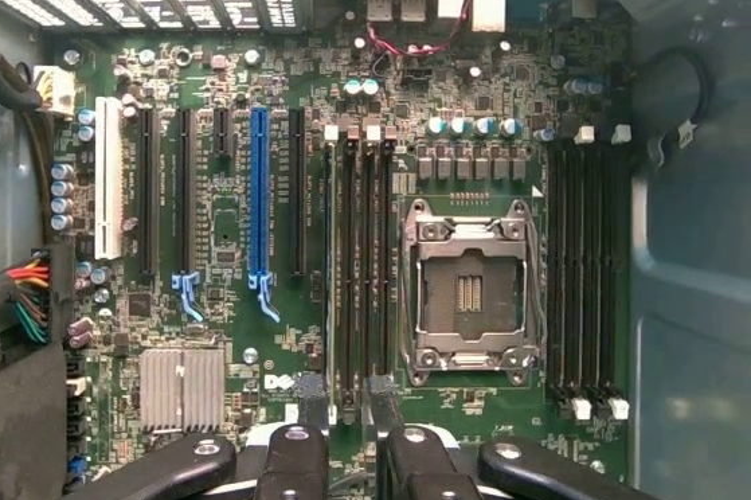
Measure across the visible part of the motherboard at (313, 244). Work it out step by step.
Physical size ~ 31.1 cm
Edges: (75, 244), (626, 244)
Size in the image = 626 - 75 = 551 px
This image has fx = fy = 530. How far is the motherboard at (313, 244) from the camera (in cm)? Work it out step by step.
Distance = focal length * physical size / size in the image = 530 * 31.1 / 551 = 29.9 cm
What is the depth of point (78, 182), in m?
0.296
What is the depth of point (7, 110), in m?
0.262
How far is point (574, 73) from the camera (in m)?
0.300
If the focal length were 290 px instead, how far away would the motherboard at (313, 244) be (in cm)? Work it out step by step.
Distance = focal length * physical size / size in the image = 290 * 31.1 / 551 = 16.4 cm
